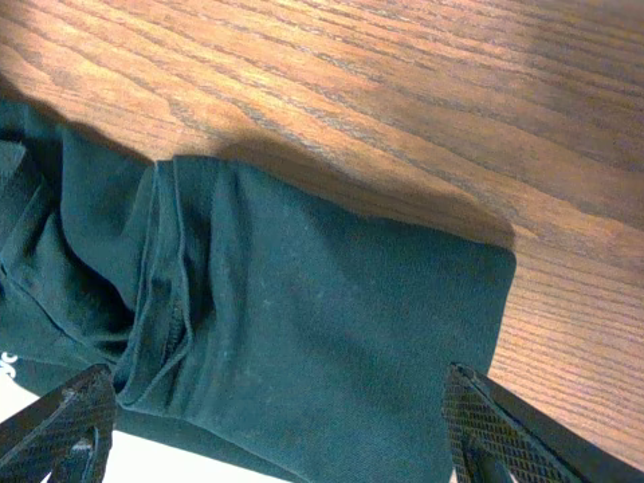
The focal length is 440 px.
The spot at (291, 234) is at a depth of 20 cm.
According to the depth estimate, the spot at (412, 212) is 23 cm from the camera.
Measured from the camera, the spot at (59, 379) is 23 cm away.
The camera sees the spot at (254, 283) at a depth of 20 cm.
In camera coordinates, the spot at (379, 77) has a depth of 24 cm.
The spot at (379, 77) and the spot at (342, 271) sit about 11 cm from each other.
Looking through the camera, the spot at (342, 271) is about 20 cm away.
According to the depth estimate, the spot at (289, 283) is 20 cm from the camera.
